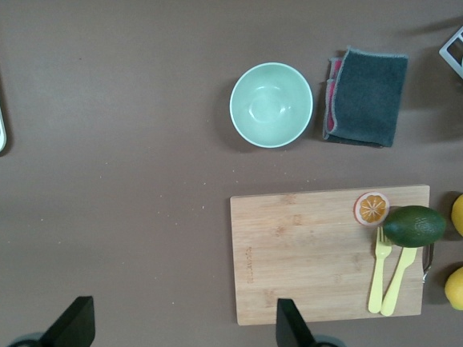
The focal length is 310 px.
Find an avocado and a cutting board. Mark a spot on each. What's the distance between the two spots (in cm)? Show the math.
Avocado: pixel (413, 225), depth ≈ 45.7 cm
Cutting board: pixel (303, 251), depth ≈ 52.8 cm
Difference across the image ≈ 15.1 cm
Depth difference = 52.8 - 45.7 = 7.1 cm
Straight-line distance = sqrt(difference across the image^2 + depth difference^2) = sqrt(15.1^2 + 7.1^2) = 16.7 cm
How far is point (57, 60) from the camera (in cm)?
49.0
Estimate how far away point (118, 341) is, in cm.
58.9
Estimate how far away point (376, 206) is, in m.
0.508
